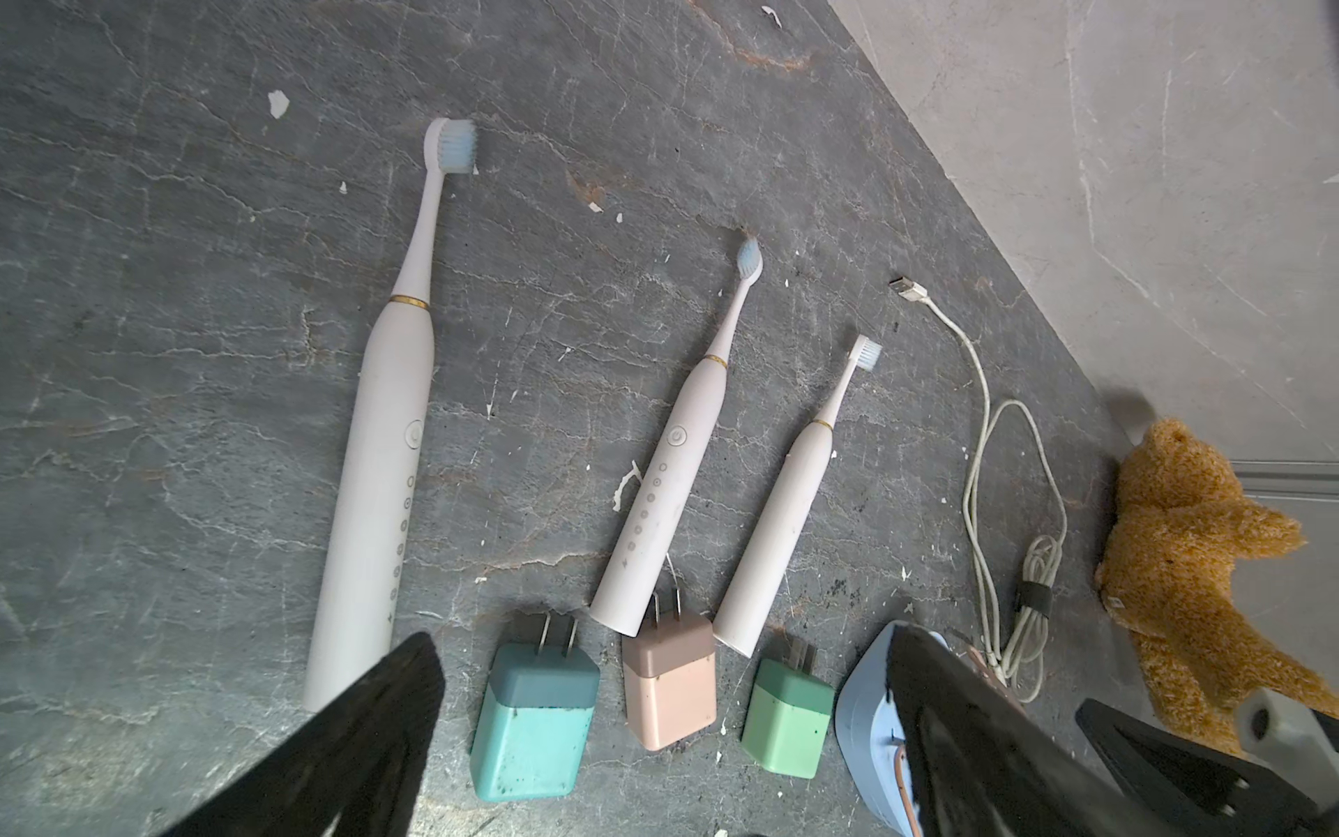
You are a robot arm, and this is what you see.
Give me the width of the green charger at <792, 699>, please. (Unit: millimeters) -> It measures about 45 mm.
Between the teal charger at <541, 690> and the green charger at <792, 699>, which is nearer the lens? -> The teal charger is closer.
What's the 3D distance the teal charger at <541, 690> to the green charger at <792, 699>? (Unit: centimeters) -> Around 14.0 cm.
